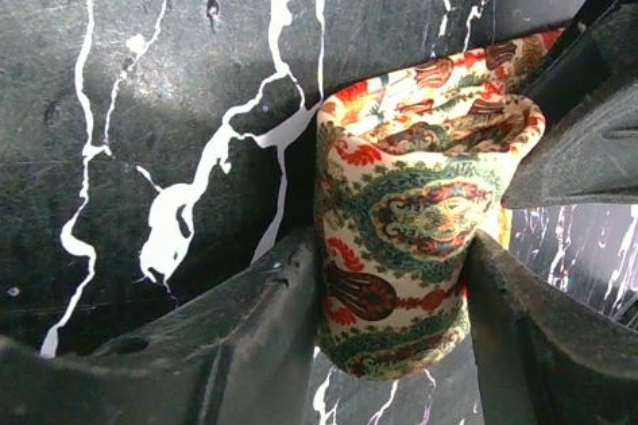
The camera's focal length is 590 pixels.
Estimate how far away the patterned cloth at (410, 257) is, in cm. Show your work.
True size ≈ 8.7 cm
Edges: (393, 378), (440, 59)
Size in pixels = sqrt((440 - 393)^2 + (378 - 59)^2) = 322 px
Depth = focal length * true size / size in pixels = 590 * 8.7 / 322 = 15.9 cm
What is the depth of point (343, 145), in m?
0.119
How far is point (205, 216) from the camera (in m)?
0.123
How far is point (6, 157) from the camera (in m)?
0.089
